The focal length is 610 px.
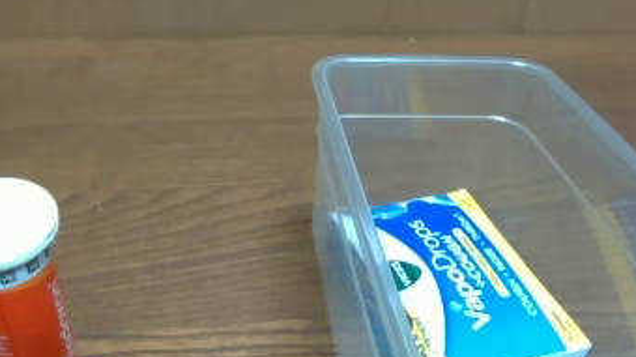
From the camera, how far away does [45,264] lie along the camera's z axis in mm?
151

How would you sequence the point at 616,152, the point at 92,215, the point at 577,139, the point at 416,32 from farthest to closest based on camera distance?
1. the point at 416,32
2. the point at 92,215
3. the point at 577,139
4. the point at 616,152

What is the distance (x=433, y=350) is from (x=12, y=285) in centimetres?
17.9

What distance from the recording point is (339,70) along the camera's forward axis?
324 millimetres

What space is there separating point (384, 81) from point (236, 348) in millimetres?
160

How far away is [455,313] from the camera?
0.915 ft

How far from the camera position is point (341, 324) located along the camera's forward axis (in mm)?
301

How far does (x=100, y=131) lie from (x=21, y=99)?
81mm

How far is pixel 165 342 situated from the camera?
0.288m

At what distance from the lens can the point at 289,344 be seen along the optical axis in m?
0.298

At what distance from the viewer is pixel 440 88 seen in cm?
34.6

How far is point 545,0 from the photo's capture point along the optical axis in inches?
25.68

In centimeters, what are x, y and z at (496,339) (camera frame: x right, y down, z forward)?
(7.8, 7.1, 27.0)

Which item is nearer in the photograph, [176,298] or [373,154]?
[176,298]

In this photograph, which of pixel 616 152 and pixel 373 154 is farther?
pixel 373 154

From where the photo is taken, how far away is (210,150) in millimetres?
433

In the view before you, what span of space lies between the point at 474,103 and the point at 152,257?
0.200 meters

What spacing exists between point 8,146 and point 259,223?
0.626 ft

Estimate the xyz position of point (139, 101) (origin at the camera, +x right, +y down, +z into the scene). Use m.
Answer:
(-0.142, -0.060, 0.477)

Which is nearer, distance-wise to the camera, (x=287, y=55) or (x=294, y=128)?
(x=294, y=128)

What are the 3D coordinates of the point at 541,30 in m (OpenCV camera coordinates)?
(0.228, -0.150, 0.671)

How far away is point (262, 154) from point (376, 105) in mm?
119

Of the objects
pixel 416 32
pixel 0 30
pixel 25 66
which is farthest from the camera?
pixel 416 32
